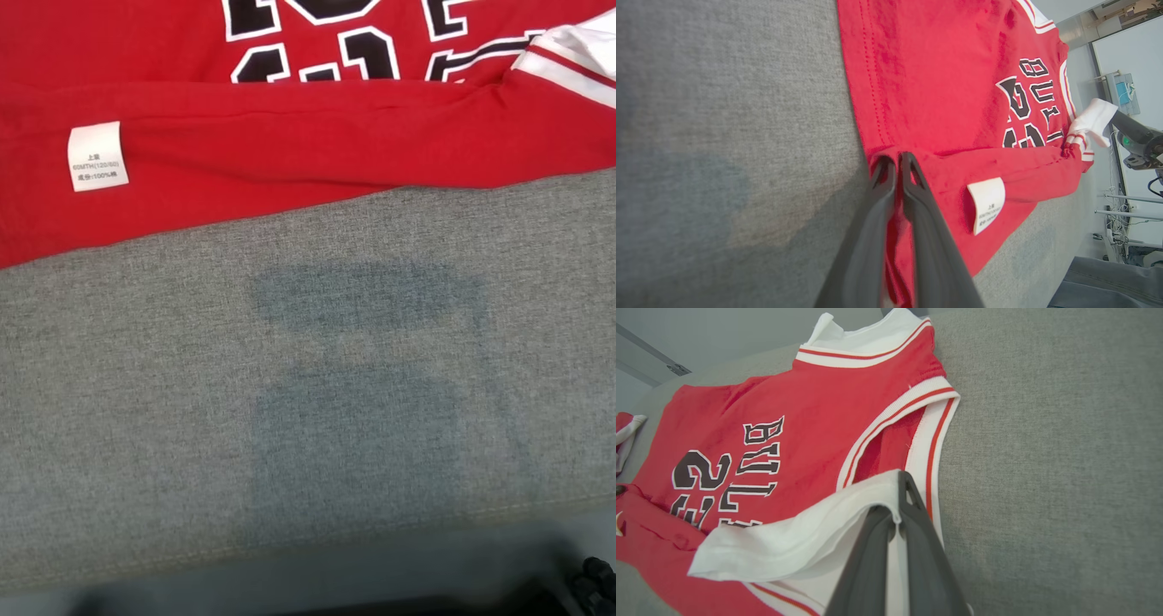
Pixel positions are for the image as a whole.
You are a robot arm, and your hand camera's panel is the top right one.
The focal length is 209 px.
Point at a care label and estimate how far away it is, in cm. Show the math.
Position in the image: (987, 202)
Edge pixels: (984, 180), (991, 223)
Size in pixels = √((991 - 984)² + (223 - 180)²) = 44 px
Actual size ≈ 2.7 cm
Distance from the camera = focal length · actual size / size in pixels = 209 · 2.7 / 44 = 12.8 cm
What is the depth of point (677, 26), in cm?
6.5
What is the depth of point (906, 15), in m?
0.122
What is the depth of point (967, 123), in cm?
15.3
